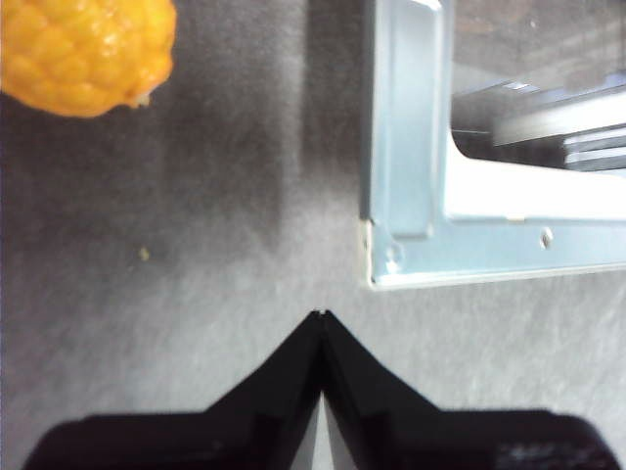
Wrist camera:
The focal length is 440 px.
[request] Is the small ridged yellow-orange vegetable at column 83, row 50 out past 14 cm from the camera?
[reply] Nope.
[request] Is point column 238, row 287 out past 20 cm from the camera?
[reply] Nope.
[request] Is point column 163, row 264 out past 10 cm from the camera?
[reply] Yep.
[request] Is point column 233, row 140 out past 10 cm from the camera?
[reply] Yep.
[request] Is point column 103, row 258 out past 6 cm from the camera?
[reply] Yep.
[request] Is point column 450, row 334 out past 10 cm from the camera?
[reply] Yep.
